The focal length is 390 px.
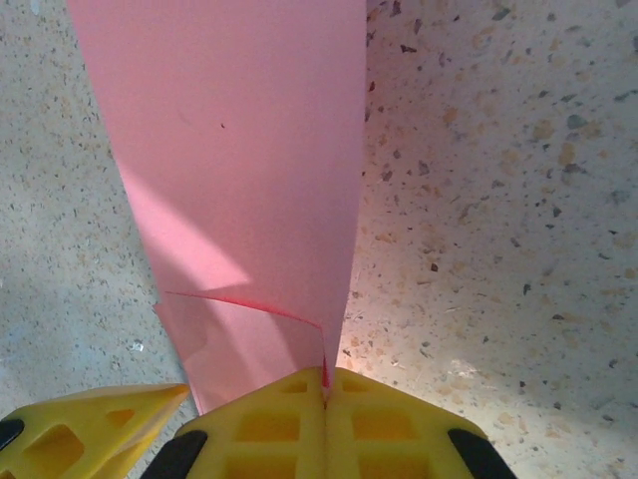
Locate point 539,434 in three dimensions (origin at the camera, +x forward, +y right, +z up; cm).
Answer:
(9.6, 5.5, -4.8)

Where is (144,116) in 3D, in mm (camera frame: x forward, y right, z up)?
(150, -68, 49)

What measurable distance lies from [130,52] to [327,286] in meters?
0.117

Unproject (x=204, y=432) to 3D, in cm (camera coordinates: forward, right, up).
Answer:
(6.4, -1.9, -3.1)

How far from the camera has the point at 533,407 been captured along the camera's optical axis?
3.78 inches

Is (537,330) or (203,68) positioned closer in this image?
(537,330)

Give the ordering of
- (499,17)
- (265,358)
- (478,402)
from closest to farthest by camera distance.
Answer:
(499,17) < (478,402) < (265,358)

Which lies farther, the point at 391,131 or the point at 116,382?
the point at 116,382

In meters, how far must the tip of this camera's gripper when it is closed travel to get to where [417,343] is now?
0.031

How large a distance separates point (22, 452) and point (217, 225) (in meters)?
0.079

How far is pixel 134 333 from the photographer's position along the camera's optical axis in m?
0.188

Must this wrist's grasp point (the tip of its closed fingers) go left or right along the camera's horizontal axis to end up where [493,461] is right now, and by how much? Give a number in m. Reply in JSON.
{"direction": "right", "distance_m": 0.023}

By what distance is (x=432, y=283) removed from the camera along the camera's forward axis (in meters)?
0.103

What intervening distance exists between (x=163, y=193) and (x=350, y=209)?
0.269ft

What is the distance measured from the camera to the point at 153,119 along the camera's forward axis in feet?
0.481

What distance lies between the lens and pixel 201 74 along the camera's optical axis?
0.408 feet

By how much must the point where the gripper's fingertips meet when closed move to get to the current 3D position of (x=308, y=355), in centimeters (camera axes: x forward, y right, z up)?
(3.3, -0.5, -0.2)

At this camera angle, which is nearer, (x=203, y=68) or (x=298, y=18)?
(x=298, y=18)

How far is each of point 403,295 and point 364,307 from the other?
0.013 metres

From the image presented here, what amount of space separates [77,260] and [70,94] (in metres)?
0.083

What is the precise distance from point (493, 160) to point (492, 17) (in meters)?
0.030

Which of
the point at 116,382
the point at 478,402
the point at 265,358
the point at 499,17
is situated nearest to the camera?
the point at 499,17

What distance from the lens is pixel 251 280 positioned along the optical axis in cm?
13.3

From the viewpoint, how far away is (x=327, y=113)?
10.5cm

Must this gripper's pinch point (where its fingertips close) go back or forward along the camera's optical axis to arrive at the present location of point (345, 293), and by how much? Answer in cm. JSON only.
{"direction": "forward", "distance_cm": 2.5}

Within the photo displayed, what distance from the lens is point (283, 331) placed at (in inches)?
5.14

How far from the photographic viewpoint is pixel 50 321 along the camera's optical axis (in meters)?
0.238
